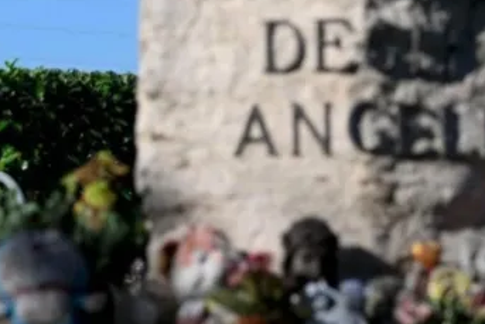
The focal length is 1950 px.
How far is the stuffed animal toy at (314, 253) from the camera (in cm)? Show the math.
Edge pixels: (300, 219), (299, 289)
True span ~ 22.2 cm
Apparent span = sqrt((300 - 299)**2 + (289 - 219)**2) = 70 px
Depth = focal length * true span / apparent span = 1950 * 22.2 / 70 = 618.4 cm
